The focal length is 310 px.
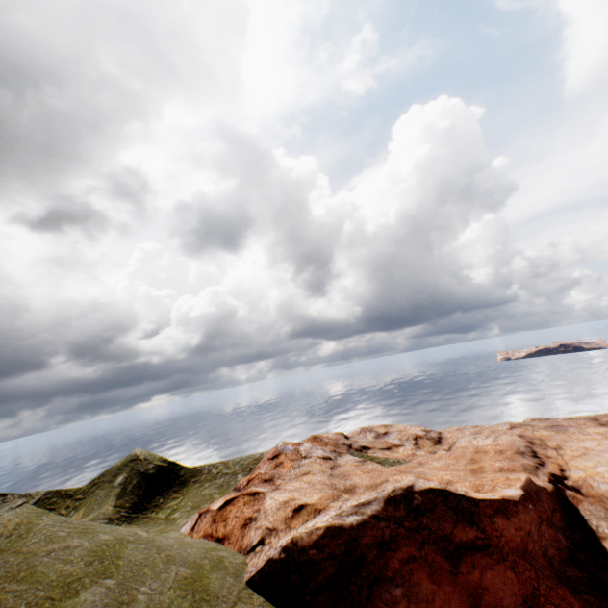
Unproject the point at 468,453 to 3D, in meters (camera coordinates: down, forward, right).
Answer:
(15.63, 31.55, 16.95)

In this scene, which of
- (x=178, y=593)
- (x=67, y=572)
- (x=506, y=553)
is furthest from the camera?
(x=506, y=553)

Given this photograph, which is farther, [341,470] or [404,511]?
[341,470]

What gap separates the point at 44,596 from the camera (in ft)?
29.8

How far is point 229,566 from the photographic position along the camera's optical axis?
45.3 ft

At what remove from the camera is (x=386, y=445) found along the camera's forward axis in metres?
37.6

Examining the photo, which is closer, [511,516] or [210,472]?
[511,516]

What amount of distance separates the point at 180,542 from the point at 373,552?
31.1 feet

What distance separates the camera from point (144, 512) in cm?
2563

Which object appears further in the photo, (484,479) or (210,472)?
(210,472)

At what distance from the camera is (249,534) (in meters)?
16.1

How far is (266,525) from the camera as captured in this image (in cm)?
1586

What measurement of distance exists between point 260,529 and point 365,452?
2128 centimetres

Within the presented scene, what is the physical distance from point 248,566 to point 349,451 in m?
20.4

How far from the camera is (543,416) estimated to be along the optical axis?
7397 centimetres

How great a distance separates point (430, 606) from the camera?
13.6 meters

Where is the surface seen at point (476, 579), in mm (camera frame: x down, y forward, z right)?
(13668, 15013, 8481)

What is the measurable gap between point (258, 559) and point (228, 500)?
5.52 metres

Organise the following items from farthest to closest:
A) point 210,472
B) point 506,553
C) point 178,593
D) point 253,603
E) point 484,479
1. point 210,472
2. point 484,479
3. point 506,553
4. point 253,603
5. point 178,593

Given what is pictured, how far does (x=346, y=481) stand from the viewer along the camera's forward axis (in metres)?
22.5

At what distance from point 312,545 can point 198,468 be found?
21092 mm

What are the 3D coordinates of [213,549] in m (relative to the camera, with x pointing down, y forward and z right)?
(12.38, 15.21, -4.54)

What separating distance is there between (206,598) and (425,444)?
113ft
